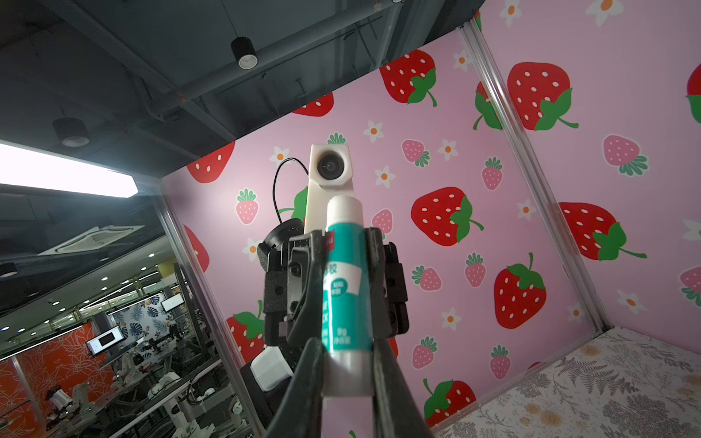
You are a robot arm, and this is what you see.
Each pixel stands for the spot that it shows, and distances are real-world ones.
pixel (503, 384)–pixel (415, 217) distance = 533 mm
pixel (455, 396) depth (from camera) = 719 mm
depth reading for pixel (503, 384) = 727 mm
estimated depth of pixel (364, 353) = 86 mm
